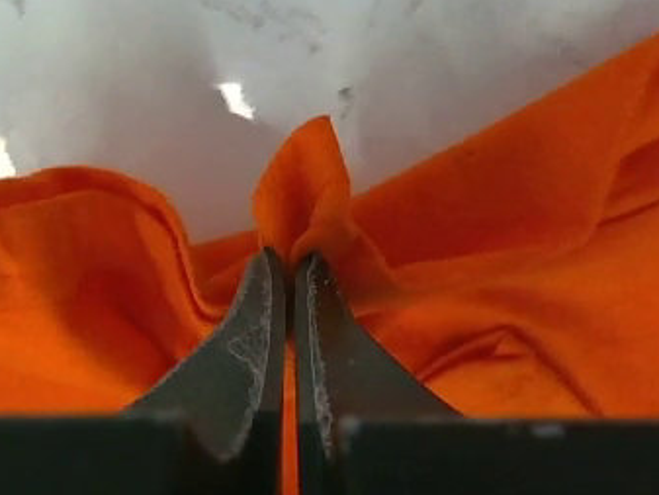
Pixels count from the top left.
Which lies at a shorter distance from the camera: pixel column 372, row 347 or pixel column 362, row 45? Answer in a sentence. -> In the comparison between pixel column 372, row 347 and pixel column 362, row 45, the closer to the camera is pixel column 372, row 347.
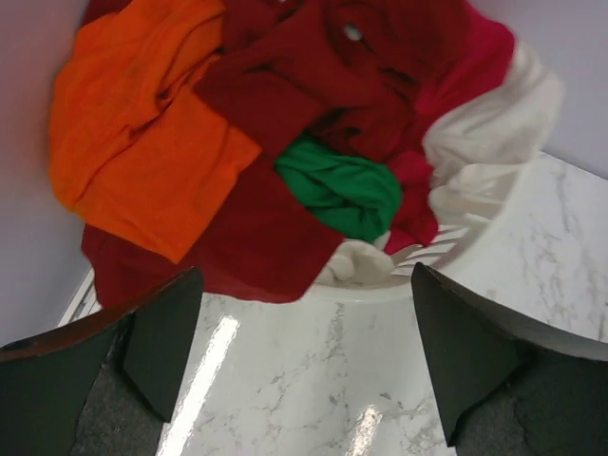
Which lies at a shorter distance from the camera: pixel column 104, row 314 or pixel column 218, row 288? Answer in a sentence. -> In the comparison between pixel column 104, row 314 and pixel column 218, row 288, the closer to the camera is pixel column 104, row 314.
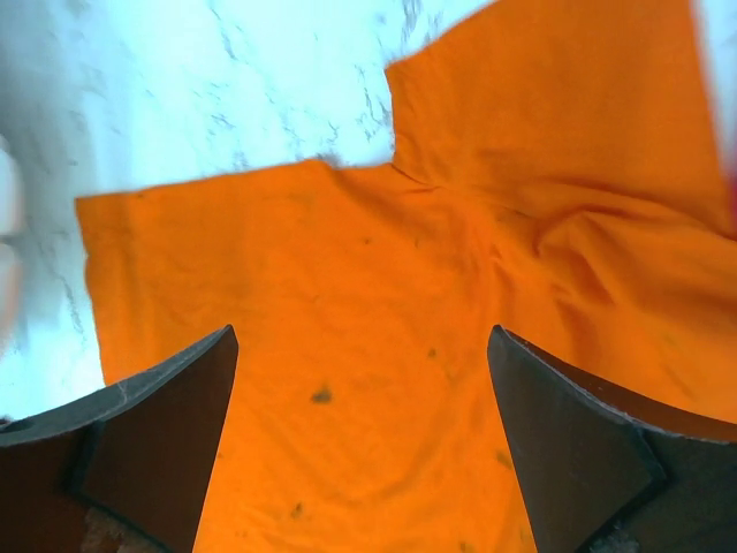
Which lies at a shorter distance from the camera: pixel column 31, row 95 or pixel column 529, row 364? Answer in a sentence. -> In the comparison between pixel column 31, row 95 and pixel column 529, row 364, the closer to the camera is pixel column 529, row 364.
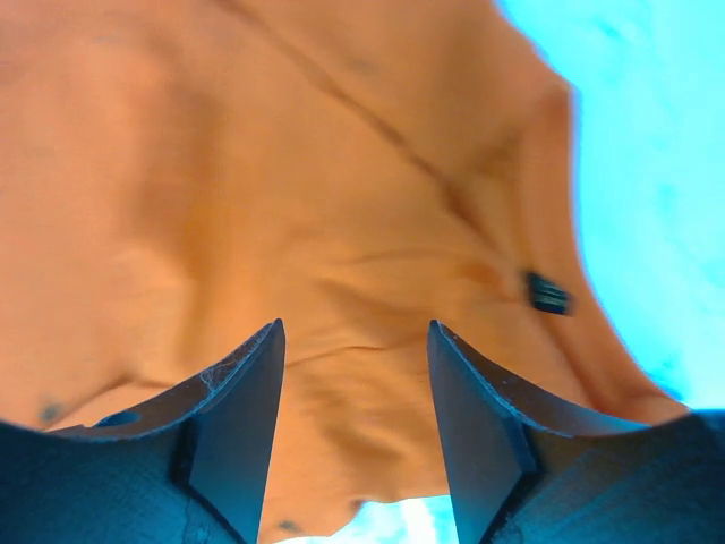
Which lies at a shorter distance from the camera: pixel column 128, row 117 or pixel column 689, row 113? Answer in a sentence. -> In the comparison between pixel column 128, row 117 and pixel column 689, row 113, the closer to the camera is pixel column 689, row 113.
